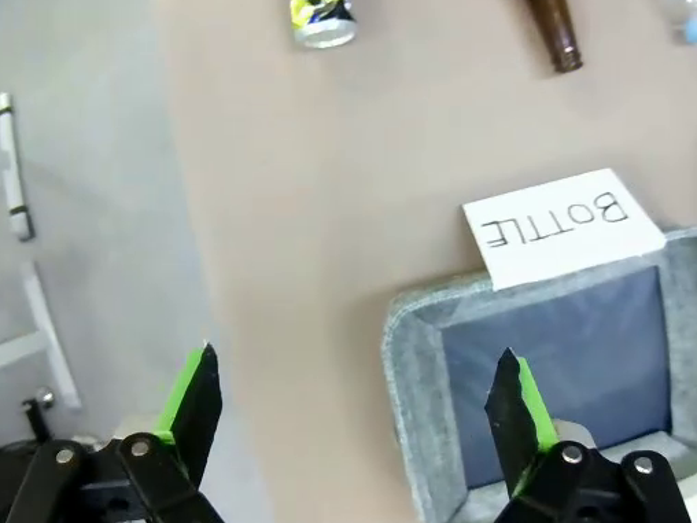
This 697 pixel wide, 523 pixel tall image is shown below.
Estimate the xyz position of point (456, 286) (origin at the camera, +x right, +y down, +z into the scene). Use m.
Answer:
(0.076, 0.017, 0.344)

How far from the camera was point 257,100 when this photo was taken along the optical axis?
0.402 m

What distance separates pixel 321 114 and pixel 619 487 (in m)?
0.363

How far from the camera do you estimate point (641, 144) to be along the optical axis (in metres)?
0.382

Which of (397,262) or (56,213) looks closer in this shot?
(397,262)

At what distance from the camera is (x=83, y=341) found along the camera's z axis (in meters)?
1.408

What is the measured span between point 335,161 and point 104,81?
124.8 centimetres

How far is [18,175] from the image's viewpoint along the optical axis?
1358 millimetres

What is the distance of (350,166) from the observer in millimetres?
403

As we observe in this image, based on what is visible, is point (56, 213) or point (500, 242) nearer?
point (500, 242)

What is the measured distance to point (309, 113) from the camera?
1.314ft

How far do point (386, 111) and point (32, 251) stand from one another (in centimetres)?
144.9

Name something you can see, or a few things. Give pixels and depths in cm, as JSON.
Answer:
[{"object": "floor", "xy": [32, 115], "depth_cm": 134.0}]

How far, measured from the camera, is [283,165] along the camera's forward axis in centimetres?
40.7

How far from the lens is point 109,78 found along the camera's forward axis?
131.1 centimetres

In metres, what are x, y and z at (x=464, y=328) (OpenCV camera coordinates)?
(0.096, 0.056, 0.403)

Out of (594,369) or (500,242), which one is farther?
(594,369)

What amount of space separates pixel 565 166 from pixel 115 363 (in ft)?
4.647
